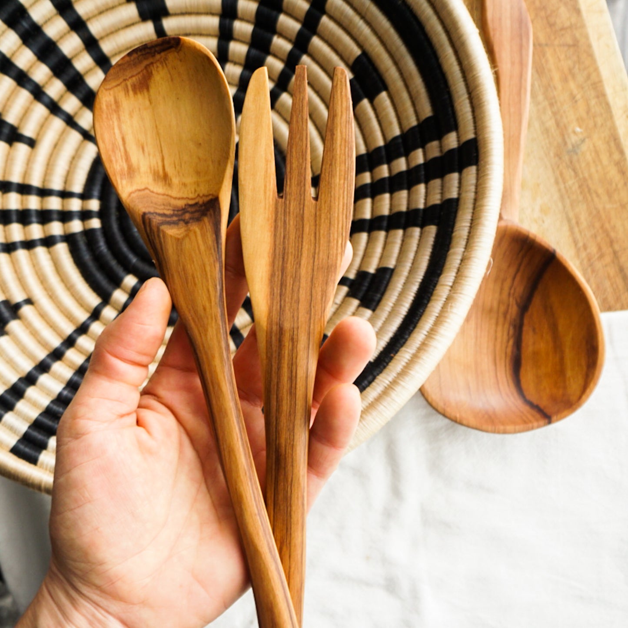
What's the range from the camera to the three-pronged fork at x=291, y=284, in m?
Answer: Around 0.311 meters.
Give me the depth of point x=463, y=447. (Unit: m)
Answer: Close to 0.447 meters.
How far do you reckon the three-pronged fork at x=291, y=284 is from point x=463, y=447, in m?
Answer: It comes to 0.181 meters.
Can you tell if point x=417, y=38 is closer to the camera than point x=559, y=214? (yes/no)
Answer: yes
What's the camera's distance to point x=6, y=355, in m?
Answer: Its depth is about 0.409 meters.
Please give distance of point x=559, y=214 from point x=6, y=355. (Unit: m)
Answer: Looks like 0.296 meters.
